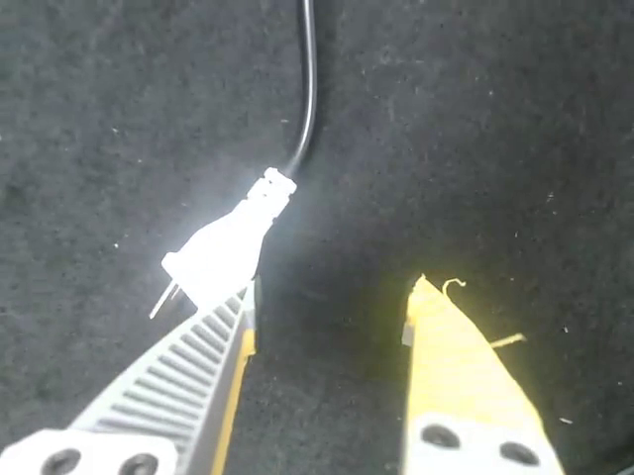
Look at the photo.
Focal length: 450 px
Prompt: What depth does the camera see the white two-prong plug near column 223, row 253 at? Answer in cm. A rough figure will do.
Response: ~12 cm

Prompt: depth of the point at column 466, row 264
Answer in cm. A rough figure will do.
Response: ~13 cm

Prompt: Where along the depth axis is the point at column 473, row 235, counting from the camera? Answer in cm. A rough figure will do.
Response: ~13 cm

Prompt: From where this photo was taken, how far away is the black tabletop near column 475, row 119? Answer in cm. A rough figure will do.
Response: ~12 cm

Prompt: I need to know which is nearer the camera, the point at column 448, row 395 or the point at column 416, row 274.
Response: the point at column 448, row 395

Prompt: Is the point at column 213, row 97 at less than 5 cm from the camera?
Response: no

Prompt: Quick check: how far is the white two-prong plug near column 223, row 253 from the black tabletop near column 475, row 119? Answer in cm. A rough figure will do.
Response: ~8 cm

